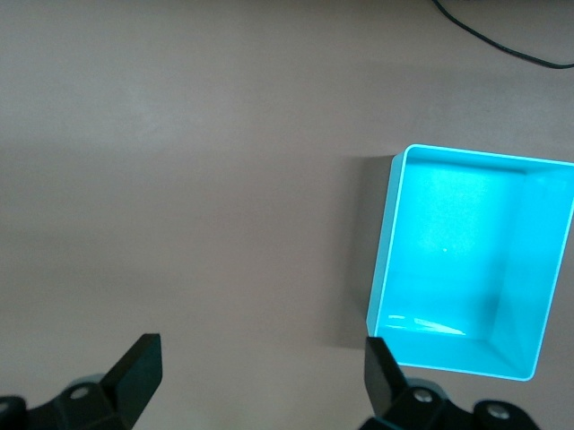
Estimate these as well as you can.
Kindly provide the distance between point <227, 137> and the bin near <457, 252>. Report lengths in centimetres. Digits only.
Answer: 43.5
